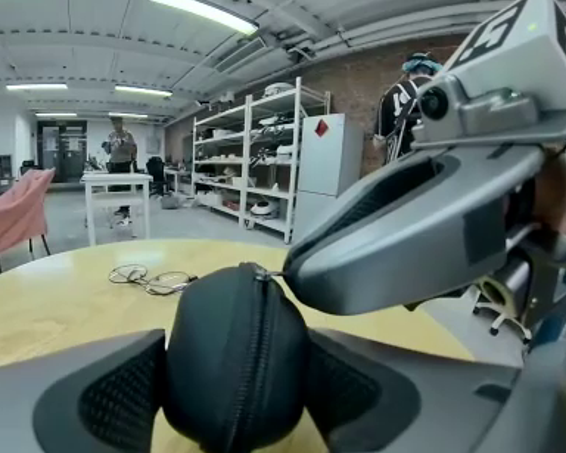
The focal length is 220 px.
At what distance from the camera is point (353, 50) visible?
2.48 meters

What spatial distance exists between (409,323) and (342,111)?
3.06m

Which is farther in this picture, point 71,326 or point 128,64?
point 128,64

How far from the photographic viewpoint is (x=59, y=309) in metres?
0.16

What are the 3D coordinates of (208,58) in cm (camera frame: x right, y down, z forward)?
(-113.1, -288.1, 307.8)

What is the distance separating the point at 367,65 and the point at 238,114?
2.12 m

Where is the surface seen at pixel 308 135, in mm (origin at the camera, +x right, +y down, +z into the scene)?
(315, -1029, 2453)

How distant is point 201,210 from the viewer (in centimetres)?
434.3

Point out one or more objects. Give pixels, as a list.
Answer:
- case [236, 357]

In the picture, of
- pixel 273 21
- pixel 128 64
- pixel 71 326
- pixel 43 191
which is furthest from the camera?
pixel 128 64

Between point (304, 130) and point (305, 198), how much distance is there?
78.4 centimetres

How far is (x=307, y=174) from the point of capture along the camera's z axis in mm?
2553

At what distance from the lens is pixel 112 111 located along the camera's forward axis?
15.078 ft

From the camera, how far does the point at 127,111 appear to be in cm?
478.1

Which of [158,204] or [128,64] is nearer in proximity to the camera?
[128,64]

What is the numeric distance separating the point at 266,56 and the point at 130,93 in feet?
13.21

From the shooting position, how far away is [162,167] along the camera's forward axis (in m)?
5.51

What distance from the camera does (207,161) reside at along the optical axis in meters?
4.13
